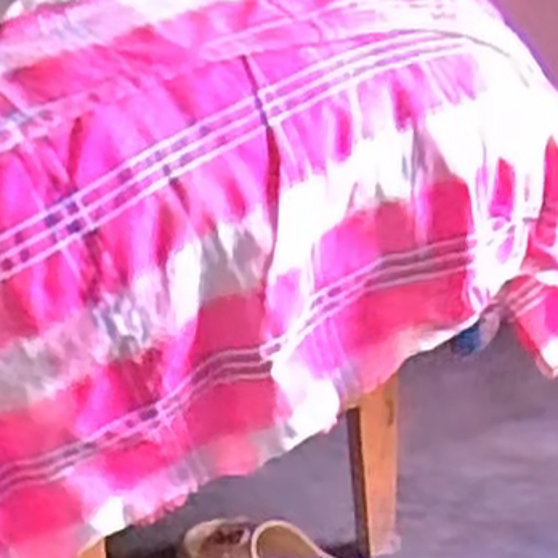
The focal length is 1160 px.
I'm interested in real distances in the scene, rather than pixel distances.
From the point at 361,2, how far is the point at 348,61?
0.271 feet

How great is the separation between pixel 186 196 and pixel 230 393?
161mm

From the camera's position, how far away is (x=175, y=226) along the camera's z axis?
0.81m

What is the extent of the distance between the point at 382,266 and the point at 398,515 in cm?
44.4

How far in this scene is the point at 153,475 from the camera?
2.929 ft

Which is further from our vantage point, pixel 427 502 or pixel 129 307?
pixel 427 502

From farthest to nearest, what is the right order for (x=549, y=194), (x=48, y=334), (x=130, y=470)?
(x=549, y=194), (x=130, y=470), (x=48, y=334)

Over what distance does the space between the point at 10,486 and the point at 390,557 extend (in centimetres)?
52.6

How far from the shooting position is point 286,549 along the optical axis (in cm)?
121.3

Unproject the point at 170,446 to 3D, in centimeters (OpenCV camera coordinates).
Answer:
(-8.4, 12.9, 88.6)

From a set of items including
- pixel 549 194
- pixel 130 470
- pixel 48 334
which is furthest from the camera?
pixel 549 194

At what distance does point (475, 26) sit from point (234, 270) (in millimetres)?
334

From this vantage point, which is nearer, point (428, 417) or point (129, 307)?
point (129, 307)

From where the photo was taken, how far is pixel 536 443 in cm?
141.9

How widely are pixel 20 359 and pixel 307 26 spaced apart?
0.34 meters

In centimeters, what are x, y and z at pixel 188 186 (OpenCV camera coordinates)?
(-6.3, -6.4, 81.8)

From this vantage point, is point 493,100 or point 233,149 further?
point 493,100

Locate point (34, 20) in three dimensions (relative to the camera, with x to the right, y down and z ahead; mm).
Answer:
(-179, -188, 872)

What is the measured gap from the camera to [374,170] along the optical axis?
0.89 meters

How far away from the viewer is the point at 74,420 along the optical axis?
2.766 ft

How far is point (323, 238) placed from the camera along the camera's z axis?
89.1 centimetres

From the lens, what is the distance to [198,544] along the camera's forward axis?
4.042 feet

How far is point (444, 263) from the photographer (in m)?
0.95
